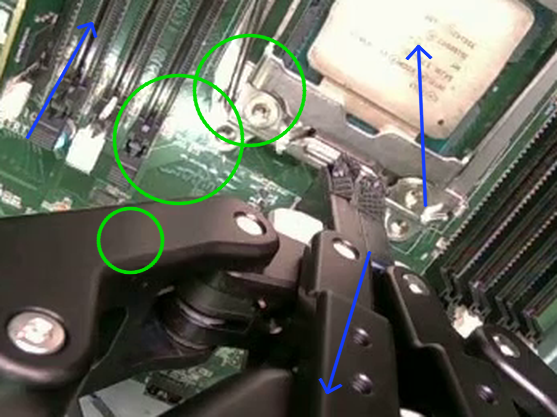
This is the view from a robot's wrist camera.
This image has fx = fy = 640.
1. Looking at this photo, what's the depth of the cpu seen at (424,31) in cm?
14.9 centimeters
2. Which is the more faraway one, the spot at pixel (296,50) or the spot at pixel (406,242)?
The spot at pixel (406,242)
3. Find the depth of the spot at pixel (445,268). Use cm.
18.4 centimeters
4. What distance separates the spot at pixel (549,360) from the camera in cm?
19.5 centimeters
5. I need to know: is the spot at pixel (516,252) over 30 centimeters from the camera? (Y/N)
N
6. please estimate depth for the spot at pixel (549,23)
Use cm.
15.1 centimeters
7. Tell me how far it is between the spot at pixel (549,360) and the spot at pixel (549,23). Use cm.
10.4 centimeters
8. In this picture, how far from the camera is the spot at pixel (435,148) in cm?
16.5 centimeters
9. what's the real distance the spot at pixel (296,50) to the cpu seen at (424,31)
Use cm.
3.1 centimeters
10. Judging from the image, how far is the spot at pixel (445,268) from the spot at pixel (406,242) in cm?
1.4 centimeters
